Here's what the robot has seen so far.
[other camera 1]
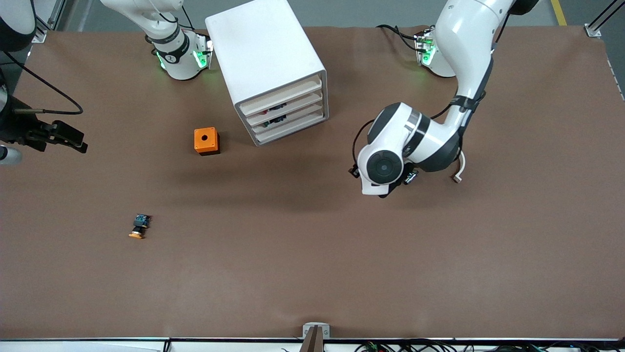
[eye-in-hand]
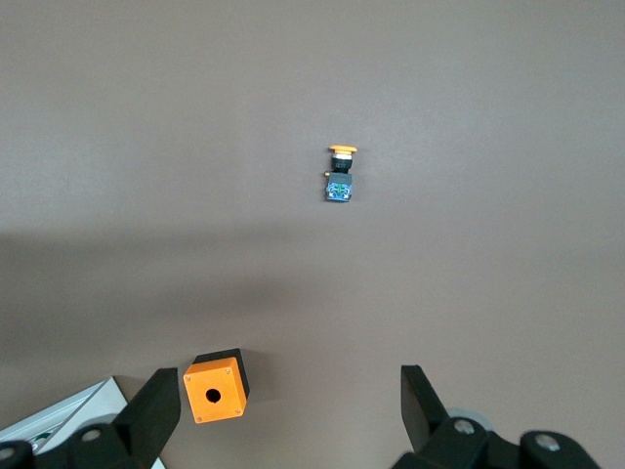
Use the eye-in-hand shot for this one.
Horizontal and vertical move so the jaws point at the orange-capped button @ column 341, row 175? Right by 51 mm / up by 101 mm
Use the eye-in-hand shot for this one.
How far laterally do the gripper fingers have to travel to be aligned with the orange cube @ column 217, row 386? Left by 125 mm
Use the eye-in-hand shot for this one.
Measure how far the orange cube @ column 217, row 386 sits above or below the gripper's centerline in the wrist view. Down by 197 mm
